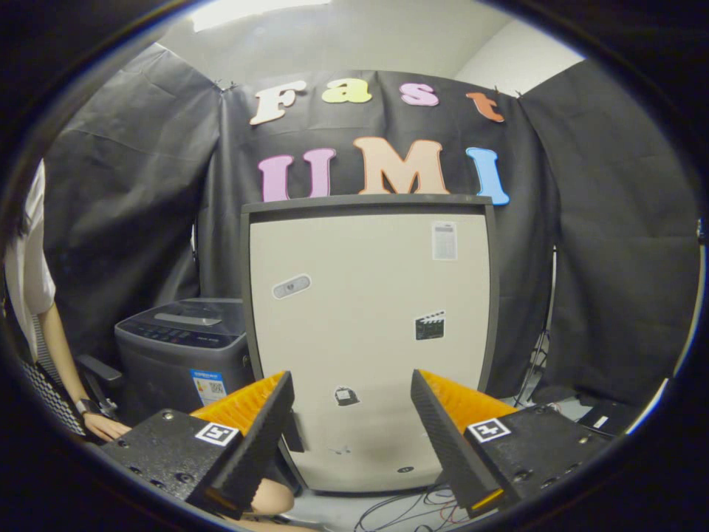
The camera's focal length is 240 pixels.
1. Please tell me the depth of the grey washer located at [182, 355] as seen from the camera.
Depth: 12.6 inches.
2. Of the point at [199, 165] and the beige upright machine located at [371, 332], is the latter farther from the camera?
no
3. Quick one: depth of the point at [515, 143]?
Approximately 30.6 inches.
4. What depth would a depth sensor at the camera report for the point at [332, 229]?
It's roughly 12.3 inches from the lens.
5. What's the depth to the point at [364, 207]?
11.9 inches from the camera.
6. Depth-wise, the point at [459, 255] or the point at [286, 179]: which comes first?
That's the point at [459, 255].
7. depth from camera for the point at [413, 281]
Somewhere near 12.6 inches.
